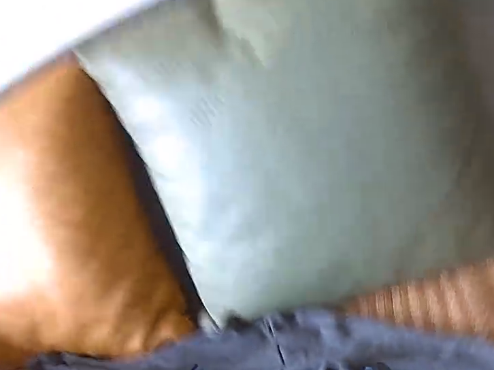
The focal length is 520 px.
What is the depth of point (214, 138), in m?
0.526
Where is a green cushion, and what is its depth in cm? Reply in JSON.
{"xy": [316, 154], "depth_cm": 51.8}
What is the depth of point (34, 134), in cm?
58.3
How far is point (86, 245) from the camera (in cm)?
61.9
